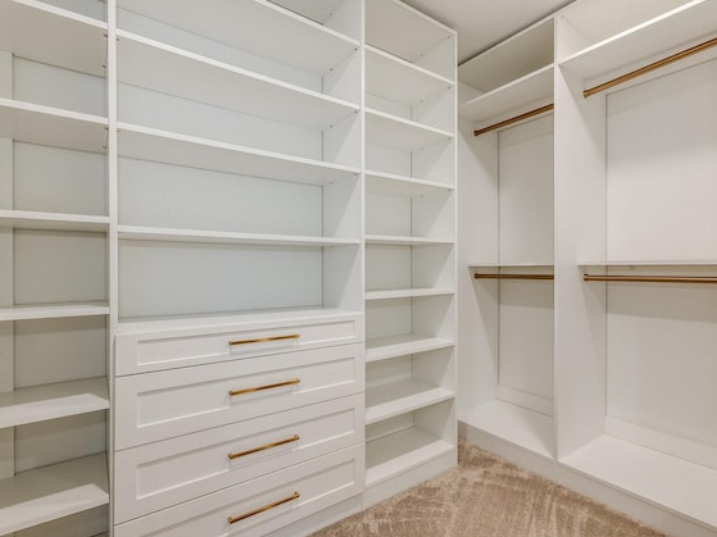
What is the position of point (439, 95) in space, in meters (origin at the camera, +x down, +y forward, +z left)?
(-1.03, 2.38, -0.48)

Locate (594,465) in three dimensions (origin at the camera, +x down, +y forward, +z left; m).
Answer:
(1.02, 2.02, -1.21)

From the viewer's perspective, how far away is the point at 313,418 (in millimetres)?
1757

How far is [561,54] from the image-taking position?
6.87 feet

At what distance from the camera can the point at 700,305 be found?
2.01 metres

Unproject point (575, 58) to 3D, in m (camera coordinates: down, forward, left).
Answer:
(-1.08, 2.03, -1.11)

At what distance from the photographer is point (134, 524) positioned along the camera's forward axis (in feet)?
4.50

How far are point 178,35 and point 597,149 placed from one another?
7.45 feet

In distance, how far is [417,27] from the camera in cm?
220

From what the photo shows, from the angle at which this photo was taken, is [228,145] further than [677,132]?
No

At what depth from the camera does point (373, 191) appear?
7.85 feet

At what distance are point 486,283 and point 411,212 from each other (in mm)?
857

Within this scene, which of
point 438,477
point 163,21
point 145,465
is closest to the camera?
point 145,465

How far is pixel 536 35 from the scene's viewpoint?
7.45 feet

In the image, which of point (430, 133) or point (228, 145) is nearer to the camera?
point (228, 145)

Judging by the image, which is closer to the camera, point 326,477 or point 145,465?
point 145,465

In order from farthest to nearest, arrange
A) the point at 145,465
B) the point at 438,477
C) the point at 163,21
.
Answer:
the point at 438,477
the point at 163,21
the point at 145,465

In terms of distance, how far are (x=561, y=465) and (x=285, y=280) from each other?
174cm

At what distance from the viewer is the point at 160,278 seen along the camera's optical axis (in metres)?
1.79

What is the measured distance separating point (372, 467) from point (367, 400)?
13.2 inches

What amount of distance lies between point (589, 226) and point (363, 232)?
4.47 feet

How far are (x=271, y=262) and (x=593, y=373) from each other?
1950 millimetres

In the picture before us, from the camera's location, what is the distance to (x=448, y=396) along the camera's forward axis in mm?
2267
